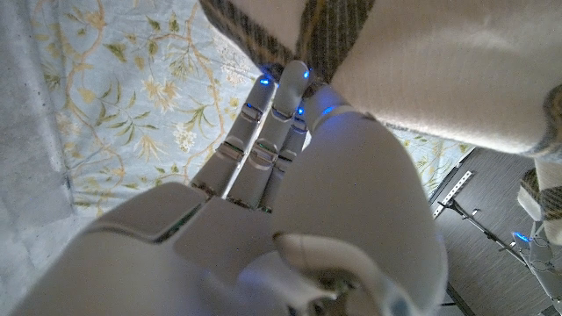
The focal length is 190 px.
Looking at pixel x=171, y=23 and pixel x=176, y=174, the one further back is pixel x=176, y=174.
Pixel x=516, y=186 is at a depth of 1.5 meters.
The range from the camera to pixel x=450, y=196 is 1.8 meters.
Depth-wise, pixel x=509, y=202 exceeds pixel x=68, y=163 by 0.8 meters.
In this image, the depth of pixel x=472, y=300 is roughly 1.6 meters.
